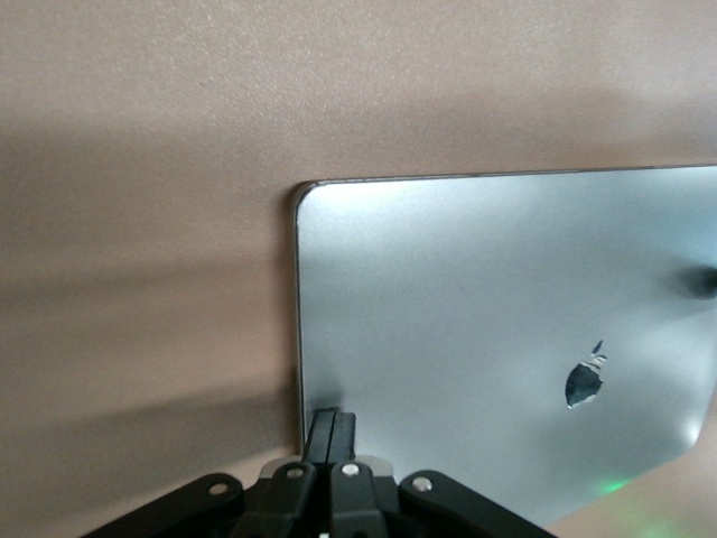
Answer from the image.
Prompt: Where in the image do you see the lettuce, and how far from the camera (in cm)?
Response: Can't see any lettuce

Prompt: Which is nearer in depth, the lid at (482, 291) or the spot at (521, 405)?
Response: The lid at (482, 291)

